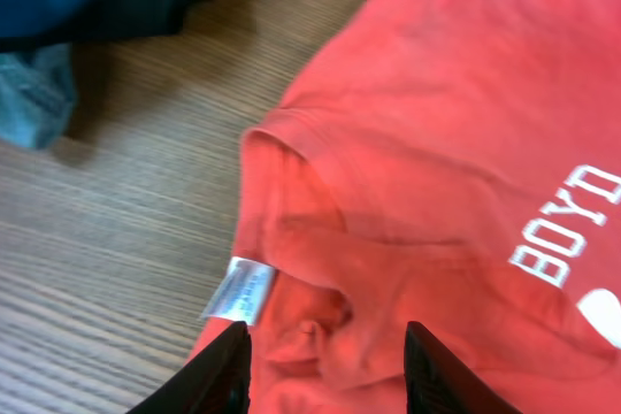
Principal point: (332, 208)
camera frame is x forward, y left, z up. where is the white tag, in meters? Answer: (0.195, 0.049, -0.050)
